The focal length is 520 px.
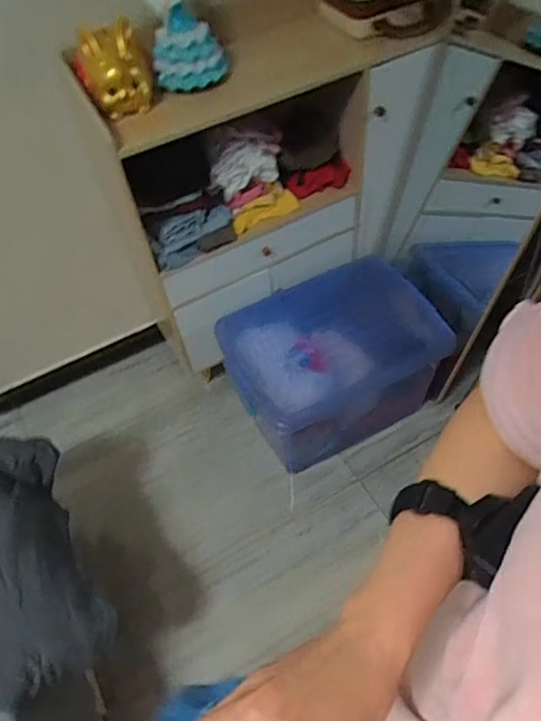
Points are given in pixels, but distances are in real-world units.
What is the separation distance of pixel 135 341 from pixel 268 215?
658 mm

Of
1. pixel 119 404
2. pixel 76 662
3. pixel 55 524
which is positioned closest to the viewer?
pixel 76 662

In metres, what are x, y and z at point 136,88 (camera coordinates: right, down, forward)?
(-0.258, -0.524, 1.049)

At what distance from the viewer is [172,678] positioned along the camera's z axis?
3.802ft

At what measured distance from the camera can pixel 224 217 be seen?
4.196 feet

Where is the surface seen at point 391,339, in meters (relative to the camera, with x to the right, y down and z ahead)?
(0.318, -0.053, 1.374)

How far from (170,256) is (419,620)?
1.07 meters

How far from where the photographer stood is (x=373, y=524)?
1362mm

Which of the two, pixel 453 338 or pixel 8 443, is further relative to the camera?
pixel 453 338

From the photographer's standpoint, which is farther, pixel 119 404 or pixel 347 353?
pixel 119 404

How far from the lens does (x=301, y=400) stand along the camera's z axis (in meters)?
1.29

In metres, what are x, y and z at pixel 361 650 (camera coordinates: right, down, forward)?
(0.055, 0.175, 0.307)

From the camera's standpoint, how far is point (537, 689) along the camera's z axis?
226mm

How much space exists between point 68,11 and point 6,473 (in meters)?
0.86

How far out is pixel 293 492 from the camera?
57.53 inches

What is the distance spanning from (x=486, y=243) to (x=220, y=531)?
4.128ft

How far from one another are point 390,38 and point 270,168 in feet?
1.23

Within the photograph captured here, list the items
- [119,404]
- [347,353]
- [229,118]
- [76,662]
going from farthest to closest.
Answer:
[119,404] > [347,353] > [229,118] > [76,662]

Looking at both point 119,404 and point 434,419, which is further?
point 119,404

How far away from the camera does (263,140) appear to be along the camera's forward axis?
1.26m

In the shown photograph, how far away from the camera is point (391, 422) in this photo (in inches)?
59.95

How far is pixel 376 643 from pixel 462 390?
133.2 centimetres

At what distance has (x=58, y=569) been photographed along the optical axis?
92.4 centimetres
